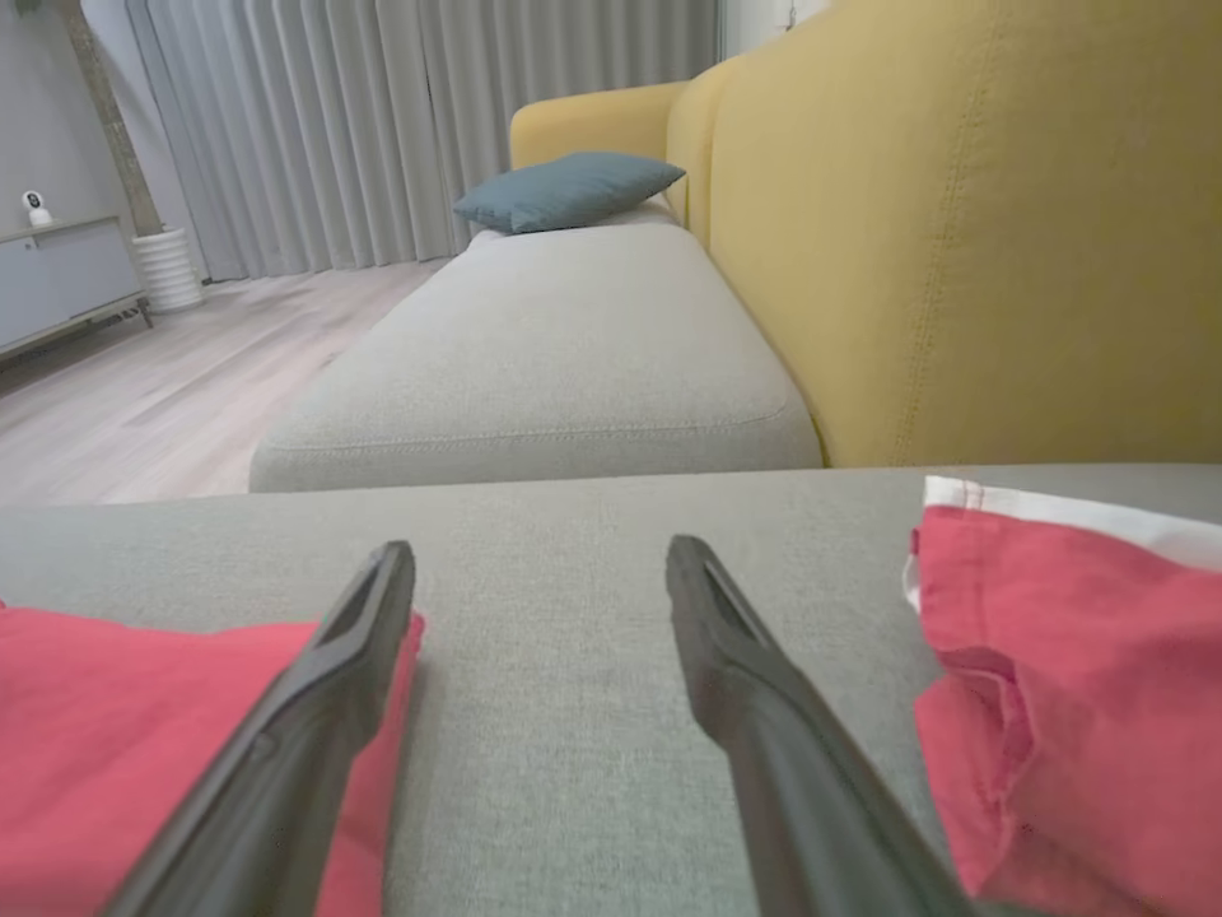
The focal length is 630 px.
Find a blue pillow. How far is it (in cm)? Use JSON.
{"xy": [578, 189], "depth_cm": 151.6}
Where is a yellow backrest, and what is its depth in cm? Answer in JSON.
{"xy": [1031, 176], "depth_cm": 36.5}
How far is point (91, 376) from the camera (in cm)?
224.8
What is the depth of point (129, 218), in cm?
299.0
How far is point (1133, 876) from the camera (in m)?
0.118
